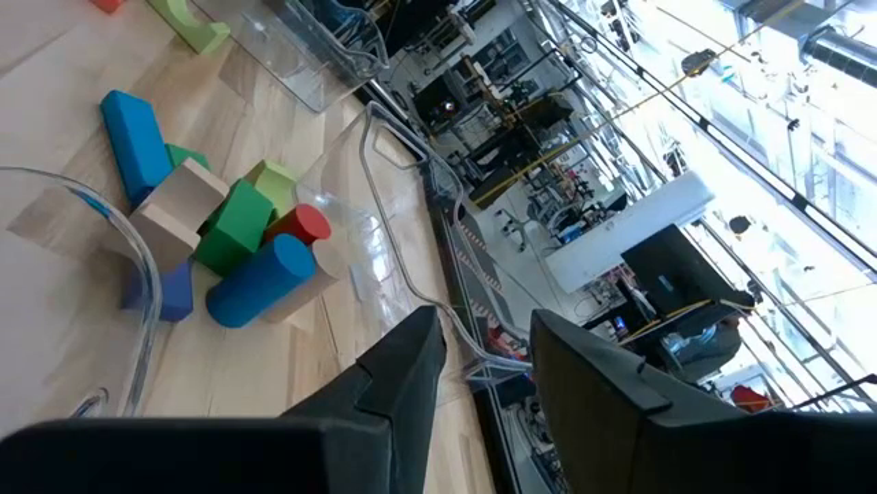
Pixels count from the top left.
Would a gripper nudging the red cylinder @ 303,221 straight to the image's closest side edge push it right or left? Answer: left
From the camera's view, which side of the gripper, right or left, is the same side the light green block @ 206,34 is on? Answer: left
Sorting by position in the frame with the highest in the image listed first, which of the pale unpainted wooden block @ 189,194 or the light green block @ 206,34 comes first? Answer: the light green block
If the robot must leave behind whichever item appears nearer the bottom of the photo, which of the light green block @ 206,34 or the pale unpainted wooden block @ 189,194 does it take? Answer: the light green block
